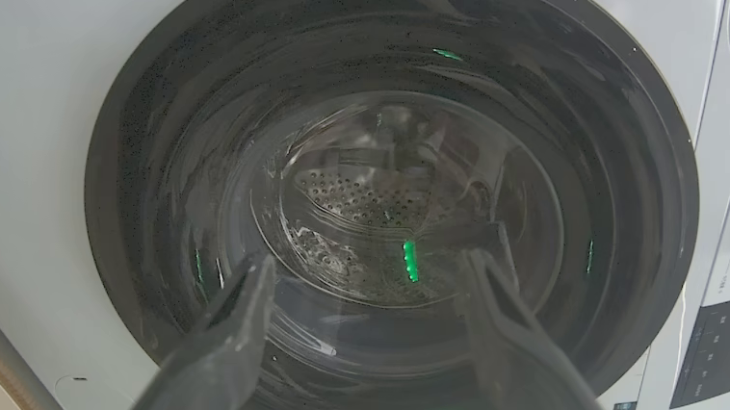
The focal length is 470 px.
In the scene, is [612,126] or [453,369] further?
[453,369]

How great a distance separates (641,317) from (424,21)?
0.297 meters

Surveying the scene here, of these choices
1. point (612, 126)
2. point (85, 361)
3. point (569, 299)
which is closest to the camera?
point (612, 126)

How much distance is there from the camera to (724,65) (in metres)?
0.332

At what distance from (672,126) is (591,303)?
158 millimetres

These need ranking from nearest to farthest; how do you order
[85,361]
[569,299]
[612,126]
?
[612,126]
[569,299]
[85,361]

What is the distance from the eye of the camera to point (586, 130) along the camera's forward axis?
0.331 metres

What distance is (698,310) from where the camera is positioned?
0.434 m

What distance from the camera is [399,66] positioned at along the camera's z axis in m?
0.330

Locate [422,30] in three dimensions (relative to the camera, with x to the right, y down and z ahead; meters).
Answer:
(0.037, -0.113, 0.311)

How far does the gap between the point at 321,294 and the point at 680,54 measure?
0.374 m

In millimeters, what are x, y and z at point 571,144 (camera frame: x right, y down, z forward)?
(149, -43, 340)

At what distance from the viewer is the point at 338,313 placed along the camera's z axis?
50.2 cm

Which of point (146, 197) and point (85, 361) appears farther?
point (85, 361)

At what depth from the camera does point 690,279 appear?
1.365ft

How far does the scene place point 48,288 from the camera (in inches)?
19.11

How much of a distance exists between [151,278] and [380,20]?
0.292m

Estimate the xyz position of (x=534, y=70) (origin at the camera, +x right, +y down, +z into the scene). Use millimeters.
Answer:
(113, -89, 317)

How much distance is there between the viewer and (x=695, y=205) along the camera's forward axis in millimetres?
342

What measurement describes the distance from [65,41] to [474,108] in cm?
30.9

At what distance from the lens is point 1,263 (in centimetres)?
47.9

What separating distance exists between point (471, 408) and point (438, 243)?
0.168 m
